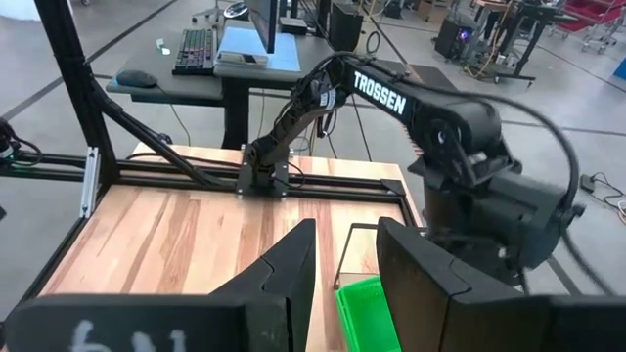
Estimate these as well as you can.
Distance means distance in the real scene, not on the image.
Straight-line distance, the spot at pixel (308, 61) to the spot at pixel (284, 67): 130 mm.
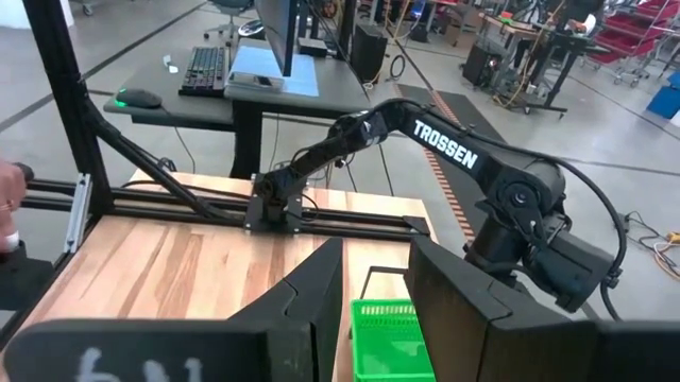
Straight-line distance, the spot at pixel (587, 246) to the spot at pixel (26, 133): 3095 mm.
